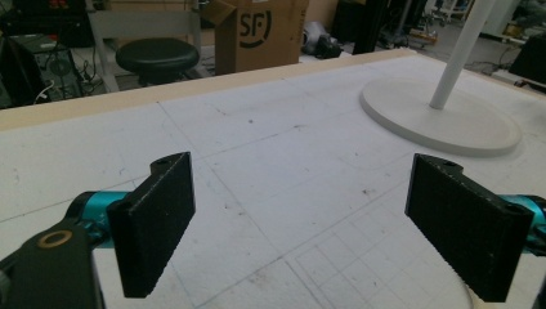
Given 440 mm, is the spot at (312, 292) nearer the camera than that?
yes

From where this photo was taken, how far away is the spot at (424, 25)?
3706 mm

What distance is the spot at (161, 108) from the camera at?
334 mm

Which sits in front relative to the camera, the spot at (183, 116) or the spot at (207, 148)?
the spot at (207, 148)

